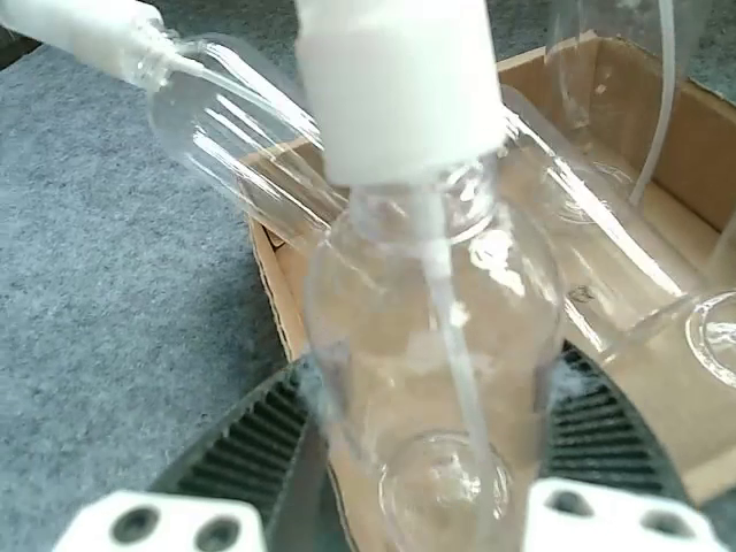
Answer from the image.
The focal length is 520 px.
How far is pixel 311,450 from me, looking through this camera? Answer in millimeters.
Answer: 106 millimeters.
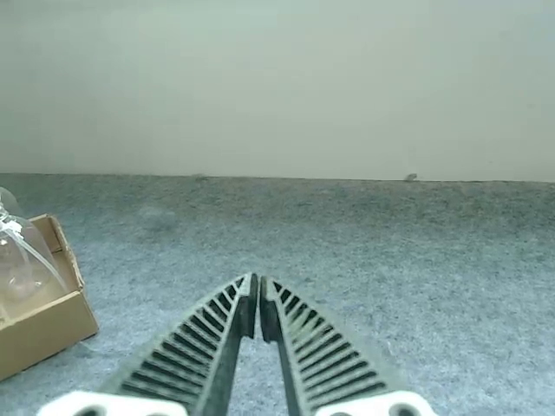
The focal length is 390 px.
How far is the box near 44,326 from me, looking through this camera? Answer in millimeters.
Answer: 267 millimeters.
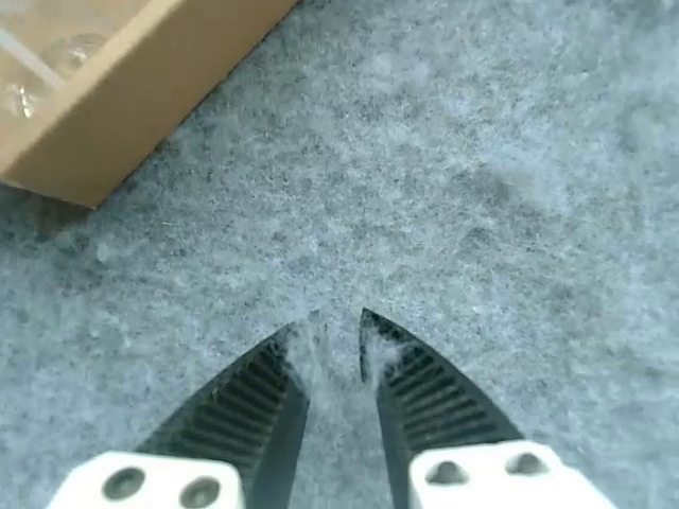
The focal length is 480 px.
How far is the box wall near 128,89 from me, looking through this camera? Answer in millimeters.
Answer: 116 millimeters.
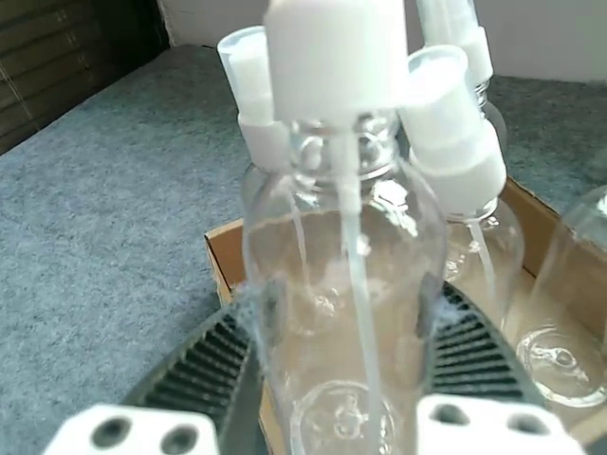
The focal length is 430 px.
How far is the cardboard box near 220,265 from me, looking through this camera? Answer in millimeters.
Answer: 241 millimeters.
